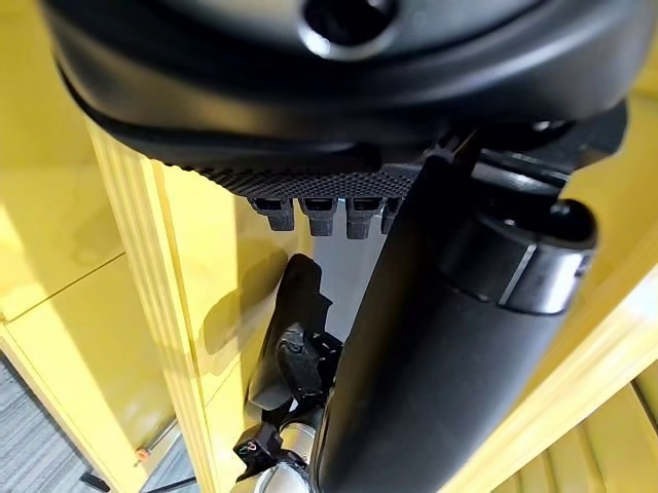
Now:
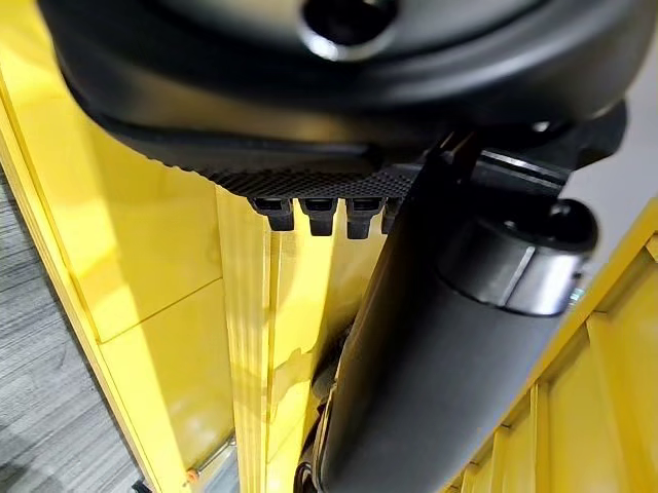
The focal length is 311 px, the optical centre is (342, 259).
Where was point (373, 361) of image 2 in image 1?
on the gripper
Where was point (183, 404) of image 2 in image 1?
[120, 384]
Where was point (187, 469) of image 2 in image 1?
[136, 449]
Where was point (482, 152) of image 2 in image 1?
on the gripper
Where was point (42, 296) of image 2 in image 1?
out of view
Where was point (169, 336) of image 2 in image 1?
[89, 313]
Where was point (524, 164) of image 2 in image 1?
moved
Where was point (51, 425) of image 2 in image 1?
out of view
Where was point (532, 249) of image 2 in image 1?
on the gripper
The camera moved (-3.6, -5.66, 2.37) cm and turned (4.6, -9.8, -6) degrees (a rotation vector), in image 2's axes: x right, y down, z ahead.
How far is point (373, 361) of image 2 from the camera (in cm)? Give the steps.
Same point in image 1: it moves with the camera, so can't triangulate
Estimated depth ~ 7.5 cm
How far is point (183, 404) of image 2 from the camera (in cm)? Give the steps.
Same point in image 1: (120, 384)
Lens distortion: small
With the camera's turn undone = (120, 384) rotated by (-4.6, 9.8, 6) degrees = (175, 380)
Shift in y = 380 - 404 = -24 px
Pixels from centre = 380 - 259 = 121 px
Depth = (focal length * move down - pixels from centre * move ahead) / shift = (311 * (-5.66) - 121 * 2.37) / (-24) = (-1760.26 - 286.77) / (-24) = -2047.03 / (-24) = 85.3 cm
